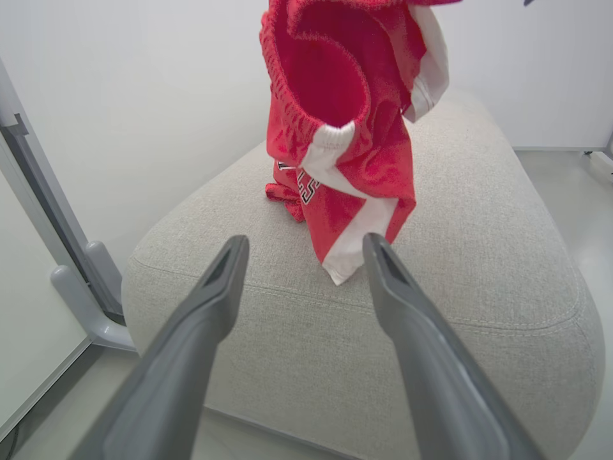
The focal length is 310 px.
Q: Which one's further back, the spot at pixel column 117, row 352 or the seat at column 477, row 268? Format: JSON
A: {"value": "spot at pixel column 117, row 352"}
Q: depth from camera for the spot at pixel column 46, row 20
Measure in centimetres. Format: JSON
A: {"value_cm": 49.3}
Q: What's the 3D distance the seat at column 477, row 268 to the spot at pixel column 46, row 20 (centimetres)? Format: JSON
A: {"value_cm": 74.0}
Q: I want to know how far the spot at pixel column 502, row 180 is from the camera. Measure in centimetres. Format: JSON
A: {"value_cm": 40.5}
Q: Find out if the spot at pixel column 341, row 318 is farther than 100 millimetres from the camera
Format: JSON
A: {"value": true}
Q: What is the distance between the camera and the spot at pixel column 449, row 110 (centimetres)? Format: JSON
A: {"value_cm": 71.9}
